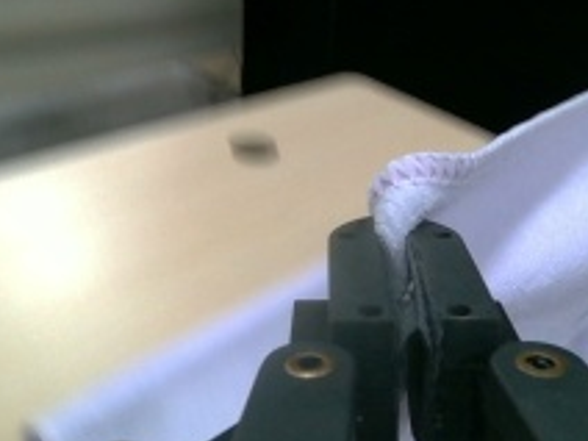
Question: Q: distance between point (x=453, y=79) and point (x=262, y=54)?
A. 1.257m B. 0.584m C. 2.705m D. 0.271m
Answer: B. 0.584m

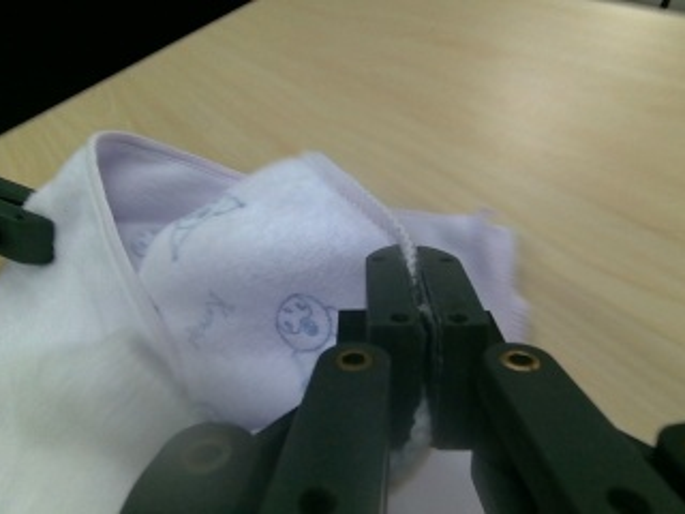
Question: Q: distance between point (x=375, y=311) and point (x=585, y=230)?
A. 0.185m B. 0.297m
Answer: A. 0.185m

